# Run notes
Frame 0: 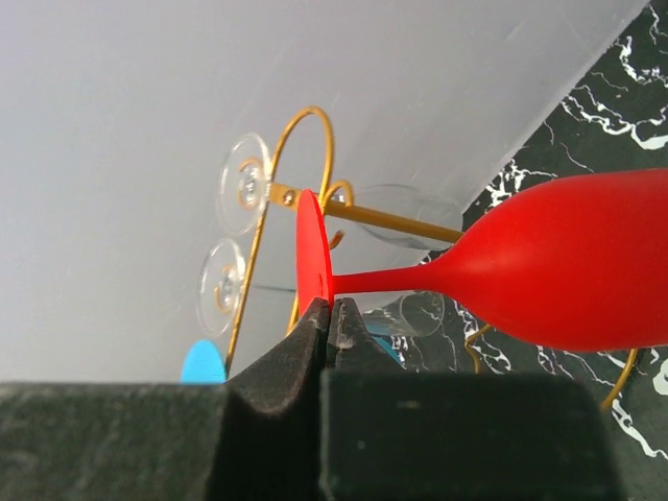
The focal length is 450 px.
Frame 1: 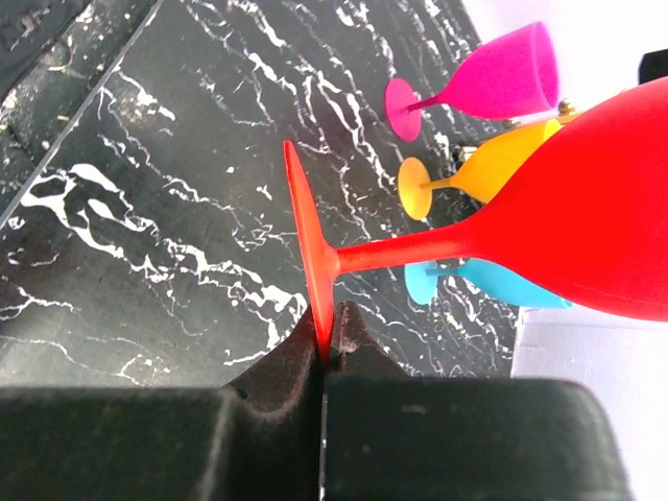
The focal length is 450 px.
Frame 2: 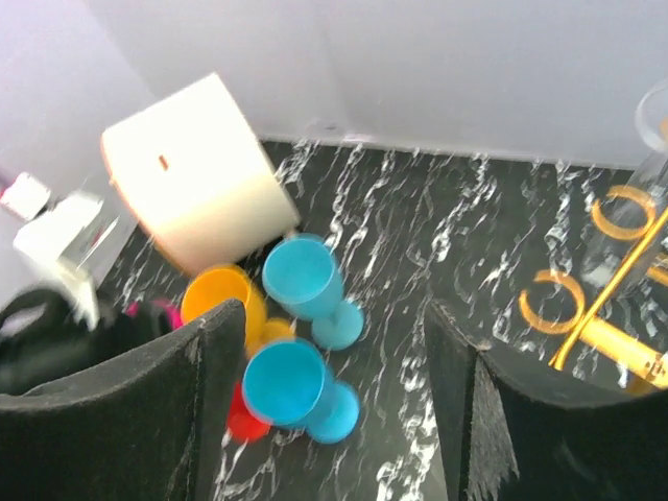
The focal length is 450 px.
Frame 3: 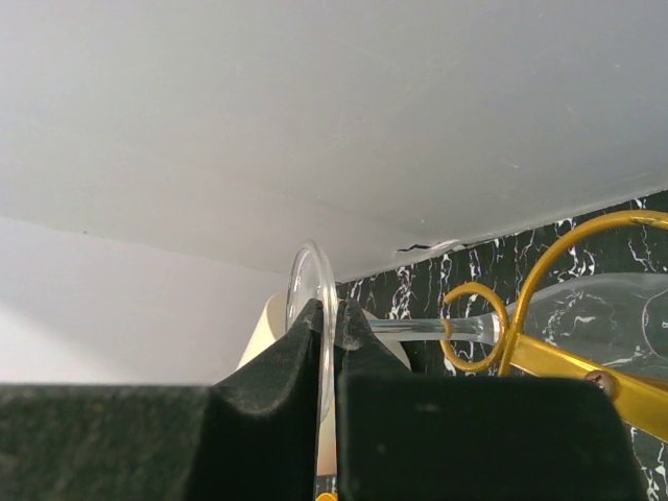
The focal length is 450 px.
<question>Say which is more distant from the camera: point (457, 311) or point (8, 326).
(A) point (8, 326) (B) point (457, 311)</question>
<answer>A</answer>
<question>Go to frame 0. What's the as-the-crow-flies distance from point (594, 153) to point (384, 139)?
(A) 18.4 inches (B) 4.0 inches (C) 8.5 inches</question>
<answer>C</answer>
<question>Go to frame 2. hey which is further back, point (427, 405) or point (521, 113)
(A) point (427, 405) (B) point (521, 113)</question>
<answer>B</answer>
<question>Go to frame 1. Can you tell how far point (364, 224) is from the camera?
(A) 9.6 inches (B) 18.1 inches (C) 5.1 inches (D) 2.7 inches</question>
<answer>B</answer>
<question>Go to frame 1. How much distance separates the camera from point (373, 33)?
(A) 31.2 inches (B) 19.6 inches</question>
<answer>B</answer>
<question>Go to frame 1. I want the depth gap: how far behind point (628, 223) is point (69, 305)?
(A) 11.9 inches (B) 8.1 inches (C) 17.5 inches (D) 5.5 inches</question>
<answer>D</answer>
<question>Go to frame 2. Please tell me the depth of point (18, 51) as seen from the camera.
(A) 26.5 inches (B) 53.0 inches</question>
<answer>A</answer>
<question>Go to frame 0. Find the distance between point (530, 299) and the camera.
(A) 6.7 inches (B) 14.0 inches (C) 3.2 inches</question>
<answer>A</answer>
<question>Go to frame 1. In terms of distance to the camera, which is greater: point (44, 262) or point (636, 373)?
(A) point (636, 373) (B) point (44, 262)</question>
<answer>A</answer>
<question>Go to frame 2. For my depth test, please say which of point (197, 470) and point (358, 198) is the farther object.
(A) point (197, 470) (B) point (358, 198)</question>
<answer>B</answer>
